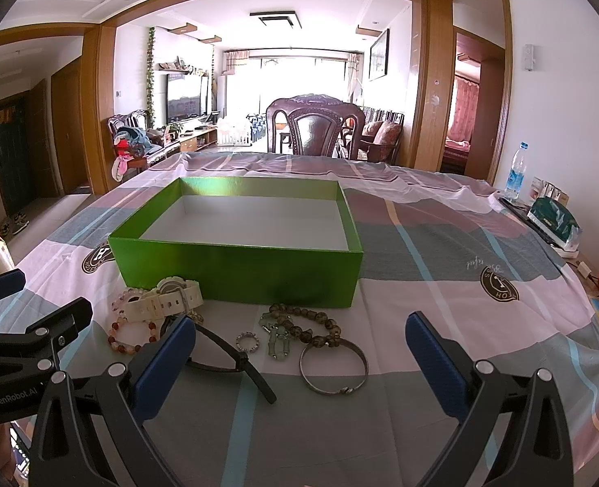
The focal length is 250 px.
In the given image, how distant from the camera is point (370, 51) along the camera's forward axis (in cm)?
373.8

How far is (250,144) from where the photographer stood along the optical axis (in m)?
4.57

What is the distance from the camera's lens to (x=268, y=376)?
19.0cm

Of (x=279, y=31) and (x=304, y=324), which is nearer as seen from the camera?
(x=304, y=324)

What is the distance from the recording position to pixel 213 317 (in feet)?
0.79

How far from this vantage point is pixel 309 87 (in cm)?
492.3

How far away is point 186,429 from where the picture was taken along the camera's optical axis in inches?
5.43

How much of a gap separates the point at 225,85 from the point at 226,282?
6.16 metres

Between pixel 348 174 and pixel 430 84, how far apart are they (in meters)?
1.89

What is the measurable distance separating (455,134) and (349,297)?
6.28 m

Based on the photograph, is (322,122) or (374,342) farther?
(322,122)

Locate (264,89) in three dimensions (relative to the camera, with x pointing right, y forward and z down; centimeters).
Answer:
(-80.4, 496.6, -354.5)

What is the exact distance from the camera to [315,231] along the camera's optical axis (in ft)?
1.28

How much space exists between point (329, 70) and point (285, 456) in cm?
613.9

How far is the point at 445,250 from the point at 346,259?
0.25 m

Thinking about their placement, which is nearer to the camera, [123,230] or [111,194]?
[123,230]

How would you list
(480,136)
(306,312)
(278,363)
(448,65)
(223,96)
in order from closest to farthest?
(278,363) → (306,312) → (448,65) → (480,136) → (223,96)

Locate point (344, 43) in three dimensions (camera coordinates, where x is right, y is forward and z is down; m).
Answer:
(0.916, 3.925, -4.154)

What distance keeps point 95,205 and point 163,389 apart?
2.070 feet

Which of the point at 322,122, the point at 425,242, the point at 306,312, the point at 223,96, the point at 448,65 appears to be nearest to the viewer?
the point at 306,312

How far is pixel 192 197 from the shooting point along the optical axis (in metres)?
0.41

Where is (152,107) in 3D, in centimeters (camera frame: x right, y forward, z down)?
(-228.7, 299.5, -211.7)

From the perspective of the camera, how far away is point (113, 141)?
235.8 centimetres
